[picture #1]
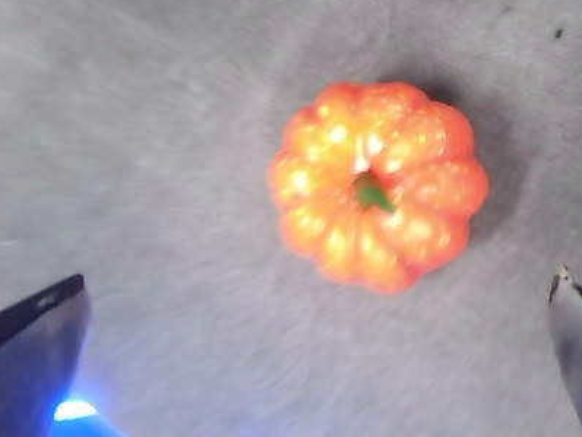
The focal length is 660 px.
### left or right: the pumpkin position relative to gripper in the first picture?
right

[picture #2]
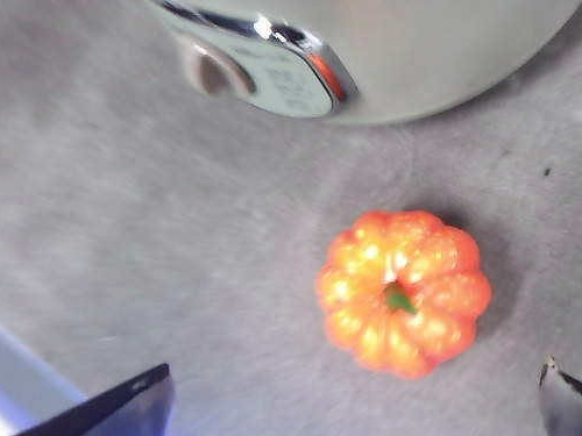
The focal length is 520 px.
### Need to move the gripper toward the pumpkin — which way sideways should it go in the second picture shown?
right

